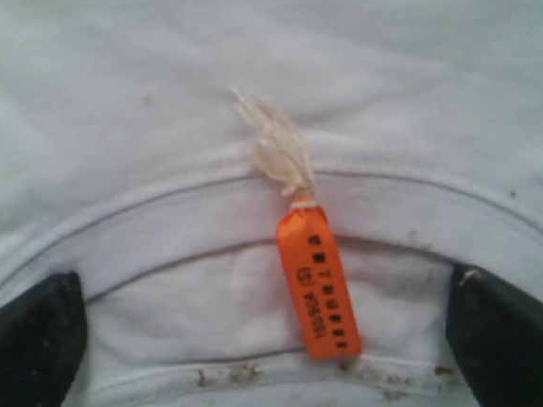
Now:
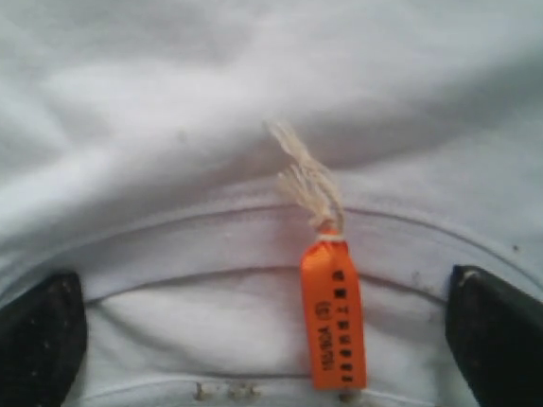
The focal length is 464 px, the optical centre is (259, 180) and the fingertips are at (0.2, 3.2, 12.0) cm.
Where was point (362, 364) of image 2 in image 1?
[354, 329]
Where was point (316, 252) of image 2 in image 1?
[290, 220]
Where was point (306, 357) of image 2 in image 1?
[299, 328]
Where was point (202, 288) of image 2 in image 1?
[196, 269]
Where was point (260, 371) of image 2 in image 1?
[260, 351]
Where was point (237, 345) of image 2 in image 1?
[235, 325]
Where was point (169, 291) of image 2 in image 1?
[165, 276]
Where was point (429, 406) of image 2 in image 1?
[430, 366]
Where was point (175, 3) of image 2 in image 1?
out of view
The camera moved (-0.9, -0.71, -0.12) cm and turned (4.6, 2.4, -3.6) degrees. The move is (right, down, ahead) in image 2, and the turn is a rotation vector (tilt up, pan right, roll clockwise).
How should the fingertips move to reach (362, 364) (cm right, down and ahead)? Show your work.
Match in image 1: (354, 329)
Lens distortion: small
Without the rotation = (354, 329) rotated by (-4.6, -2.4, 3.6) degrees = (326, 375)
Parallax in x = 326 - 362 = -36 px
Pixels from centre = 326 - 259 = 67 px
Depth = (focal length * move right - pixels from centre * move ahead) / parallax = (464 * (-0.9) - 67 * (-0.12)) / (-36) = (-417.6 - (-8.04)) / (-36) = -409.56 / (-36) = 11.4 cm
Right of the camera = (x - centre x) * depth / focal length = (362 - 259) * 11.4 / 464 = 2.5 cm
Down from the camera = (y - centre y) * depth / focal length = (364 - 180) * 11.4 / 464 = 4.5 cm
Offset = (right, down, depth) - fingertips = (2.5, 4.5, 11.4) - (0.2, 3.2, 12.0) = (2.3, 1.3, -0.6) cm
If I closed now, would that point be between the fingertips? maybe
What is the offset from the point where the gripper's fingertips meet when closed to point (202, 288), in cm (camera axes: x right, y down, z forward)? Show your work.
Match in image 1: (196, 269)
Lens distortion: small
Without the rotation = (196, 269) rotated by (-4.6, -2.4, 3.6) degrees = (168, 304)
Parallax in x = 168 - 202 = -34 px
Pixels from centre = 168 - 259 = -91 px
Depth = (focal length * move right - pixels from centre * move ahead) / parallax = (464 * (-0.9) - (-91) * (-0.12)) / (-34) = (-417.6 - 10.92) / (-34) = -428.52 / (-34) = 12.6 cm
Right of the camera = (x - centre x) * depth / focal length = (202 - 259) * 12.6 / 464 = -1.5 cm
Down from the camera = (y - centre y) * depth / focal length = (288 - 180) * 12.6 / 464 = 2.9 cm
Offset = (right, down, depth) - fingertips = (-1.5, 2.9, 12.6) - (0.2, 3.2, 12.0) = (-1.7, -0.3, 0.6) cm
If I closed now, would that point be between the fingertips? maybe
